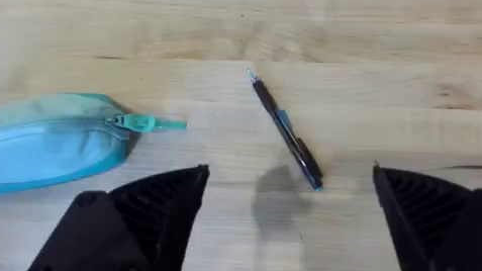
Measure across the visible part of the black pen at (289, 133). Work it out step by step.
True size ≈ 14.5 cm
Edge pixels: (251, 70), (321, 187)
Size in the image = √((321 − 251)² + (187 − 70)²) = 136 px
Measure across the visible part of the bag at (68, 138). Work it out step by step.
True size ≈ 8.6 cm
Edge pixels: (60, 94), (76, 178)
Size in the image = √((76 − 60)² + (178 − 94)²) = 86 px
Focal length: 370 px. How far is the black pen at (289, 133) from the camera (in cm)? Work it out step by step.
Distance from the camera = focal length × true size ÷ size in the image = 370 × 14.5 ÷ 136 = 39.4 cm
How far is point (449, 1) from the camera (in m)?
0.390
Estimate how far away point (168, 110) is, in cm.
39.8
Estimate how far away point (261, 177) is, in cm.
38.4
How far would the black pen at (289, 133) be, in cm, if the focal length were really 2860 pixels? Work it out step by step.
Distance from the camera = focal length × true size ÷ size in the image = 2860 × 14.5 ÷ 136 = 304.9 cm
